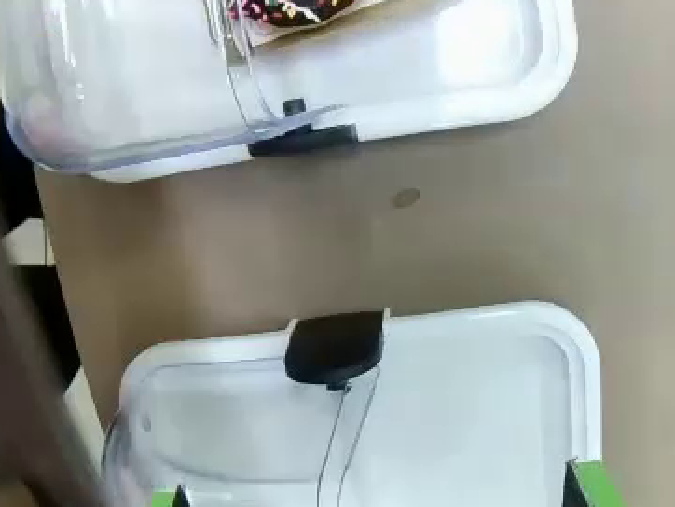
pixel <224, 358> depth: 40.7 cm
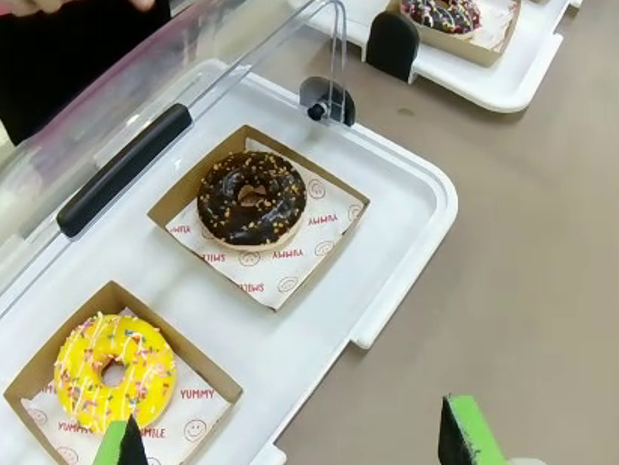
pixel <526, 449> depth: 38.8 cm
